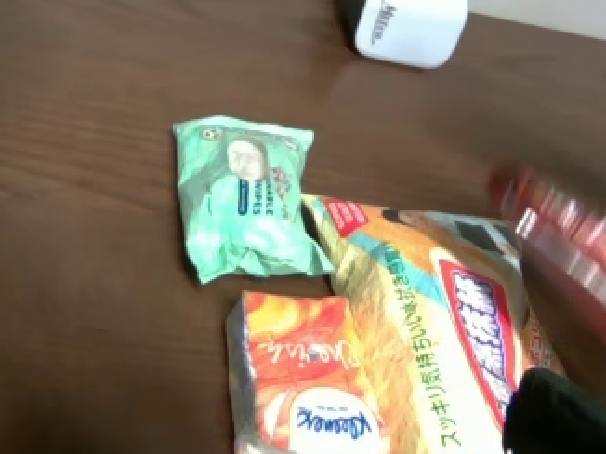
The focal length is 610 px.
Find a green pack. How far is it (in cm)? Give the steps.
Pixel: (242, 159)
Opposite edges: (180, 207), (300, 191)
Apparent size = √((300 − 180)² + (207 − 191)²) = 121 px
Real size ≈ 6.2 cm
Distance = focal length × real size ÷ apparent size = 610 × 6.2 ÷ 121 = 31.3 cm
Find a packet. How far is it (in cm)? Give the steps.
Pixel: (309, 423)
Opposite edges: (229, 388), (368, 382)
Apparent size = √((368 − 229)² + (388 − 382)²) = 139 px
Real size ≈ 5.6 cm
Distance = focal length × real size ÷ apparent size = 610 × 5.6 ÷ 139 = 24.6 cm
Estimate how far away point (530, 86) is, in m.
0.54
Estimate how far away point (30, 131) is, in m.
0.34
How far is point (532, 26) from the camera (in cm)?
64.7
